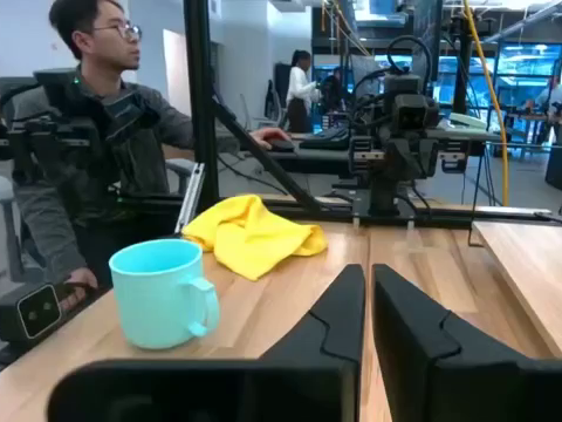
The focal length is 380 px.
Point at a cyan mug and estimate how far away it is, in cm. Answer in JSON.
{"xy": [165, 293], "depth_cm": 35.1}
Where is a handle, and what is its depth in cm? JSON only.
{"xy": [199, 328], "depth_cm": 36.7}
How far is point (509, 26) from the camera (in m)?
4.906
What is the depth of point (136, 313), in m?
0.353
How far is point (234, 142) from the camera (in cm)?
80.2
